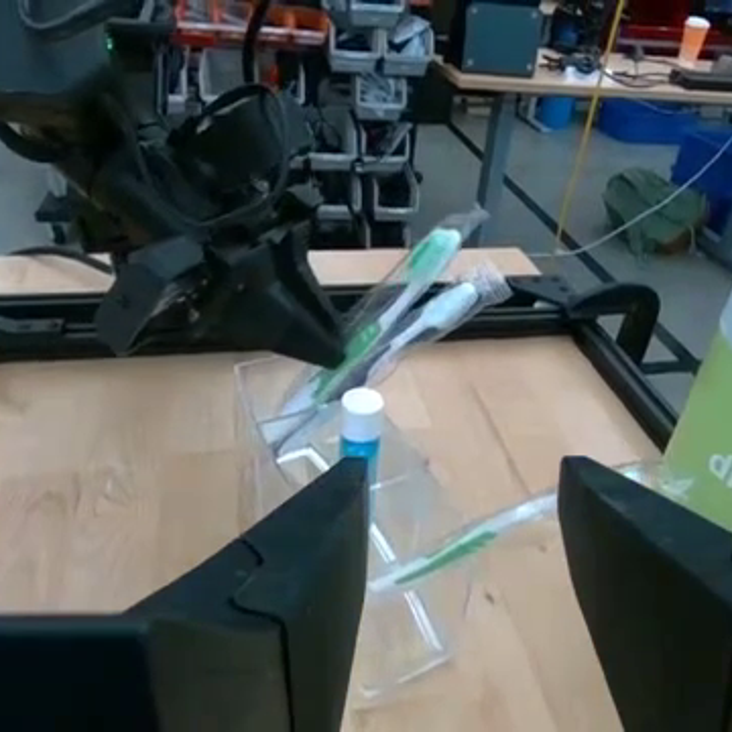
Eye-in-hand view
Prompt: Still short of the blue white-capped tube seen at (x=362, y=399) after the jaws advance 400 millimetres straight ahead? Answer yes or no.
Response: No

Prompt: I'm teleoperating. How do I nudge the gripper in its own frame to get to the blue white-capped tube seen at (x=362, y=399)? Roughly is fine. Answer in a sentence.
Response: The fingertips will meet the blue white-capped tube seen at (x=362, y=399) after a gripper-frame move of 0.03 metres to the left, 0.08 metres down and 0.22 metres forward.

